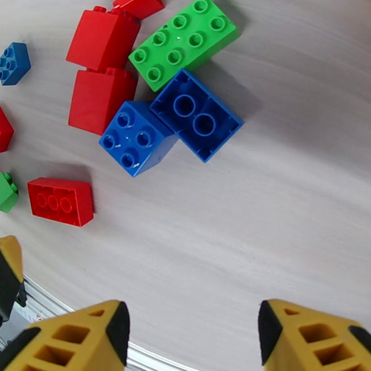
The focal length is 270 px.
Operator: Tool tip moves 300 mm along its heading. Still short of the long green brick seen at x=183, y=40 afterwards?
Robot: no
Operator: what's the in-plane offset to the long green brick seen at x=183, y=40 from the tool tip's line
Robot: left: 11 mm; up: 95 mm
